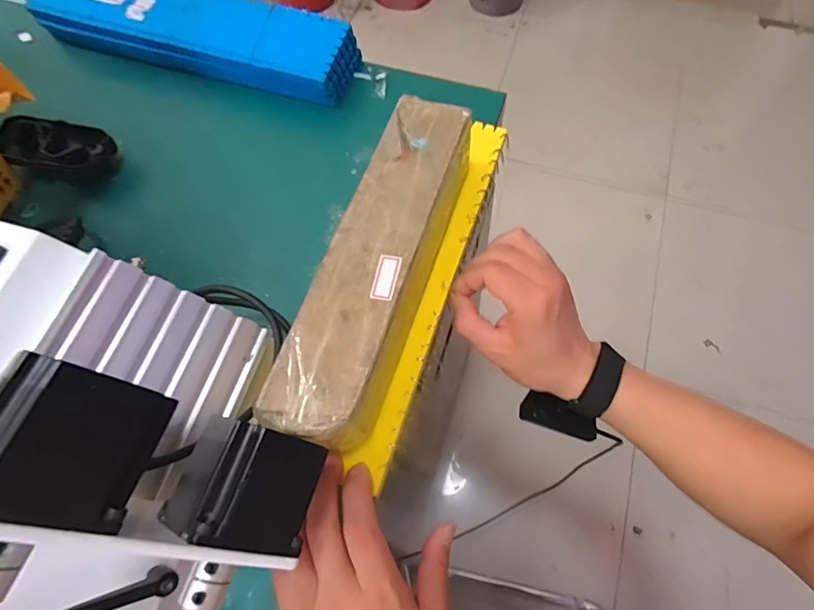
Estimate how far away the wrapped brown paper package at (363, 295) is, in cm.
32.9
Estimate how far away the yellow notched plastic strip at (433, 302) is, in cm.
37.0
